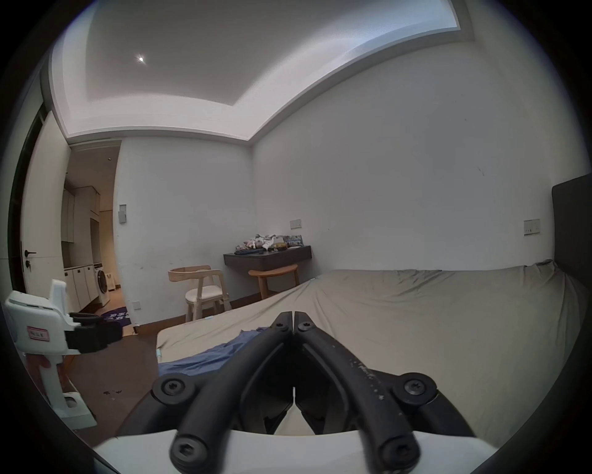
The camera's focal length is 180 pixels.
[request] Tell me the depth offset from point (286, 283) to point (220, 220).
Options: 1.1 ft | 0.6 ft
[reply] 1.1 ft
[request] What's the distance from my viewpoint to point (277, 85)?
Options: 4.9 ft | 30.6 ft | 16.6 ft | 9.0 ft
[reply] 4.9 ft
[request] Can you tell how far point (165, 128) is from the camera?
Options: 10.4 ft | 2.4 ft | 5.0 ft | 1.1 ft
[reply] 5.0 ft
